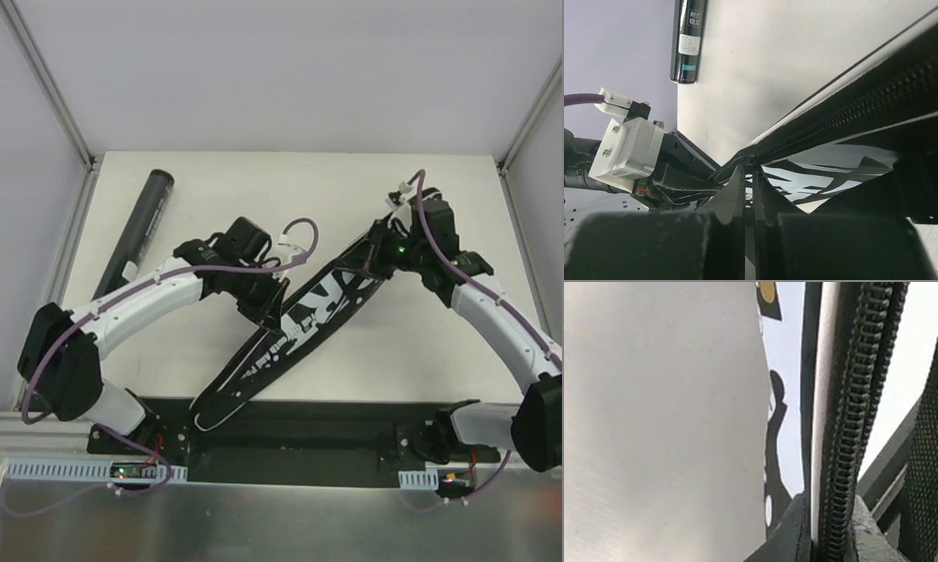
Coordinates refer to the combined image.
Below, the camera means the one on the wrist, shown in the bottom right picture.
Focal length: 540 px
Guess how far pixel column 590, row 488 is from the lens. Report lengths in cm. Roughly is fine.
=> 25 cm
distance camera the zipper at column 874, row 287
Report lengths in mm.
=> 81 mm
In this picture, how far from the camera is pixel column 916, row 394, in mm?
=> 294 mm
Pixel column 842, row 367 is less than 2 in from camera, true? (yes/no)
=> no
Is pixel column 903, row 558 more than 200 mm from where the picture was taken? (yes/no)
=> no
